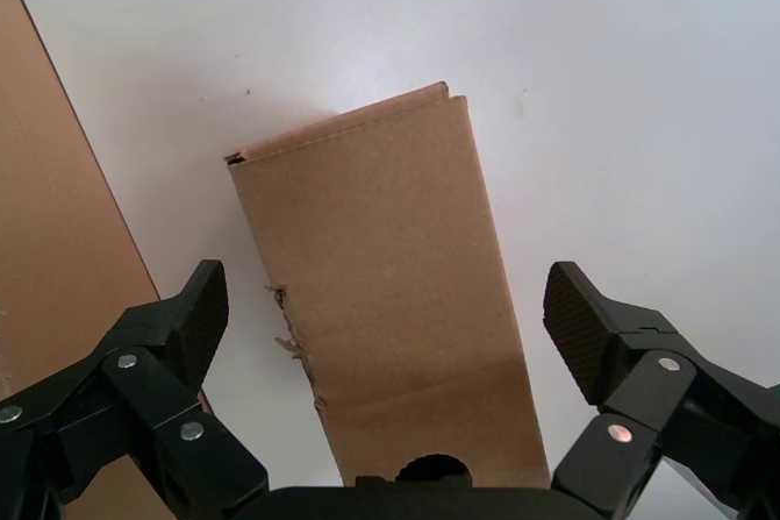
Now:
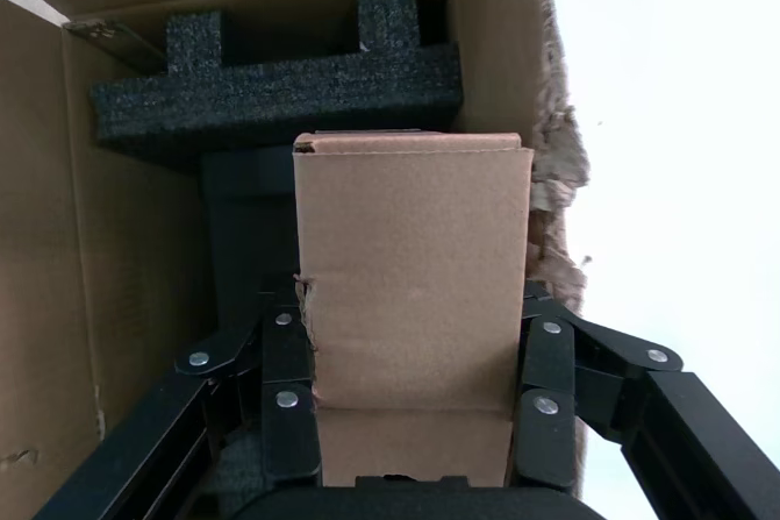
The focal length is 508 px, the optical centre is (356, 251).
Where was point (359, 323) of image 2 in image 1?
moved
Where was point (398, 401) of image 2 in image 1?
moved
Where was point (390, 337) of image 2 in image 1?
moved
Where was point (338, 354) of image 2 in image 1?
moved
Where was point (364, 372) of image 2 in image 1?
moved
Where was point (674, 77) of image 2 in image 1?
[317, 5]
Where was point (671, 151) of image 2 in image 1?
[339, 96]
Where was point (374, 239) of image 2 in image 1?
moved
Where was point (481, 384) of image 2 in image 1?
moved
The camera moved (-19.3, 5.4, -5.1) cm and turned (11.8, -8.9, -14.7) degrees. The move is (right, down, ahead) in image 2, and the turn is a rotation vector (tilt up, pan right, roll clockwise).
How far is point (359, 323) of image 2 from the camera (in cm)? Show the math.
Same point in image 1: it moved, so can't triangulate
Estimated depth ≈ 12.4 cm
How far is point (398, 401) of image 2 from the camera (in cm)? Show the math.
Same point in image 1: it moved, so can't triangulate
Estimated depth ≈ 12.9 cm
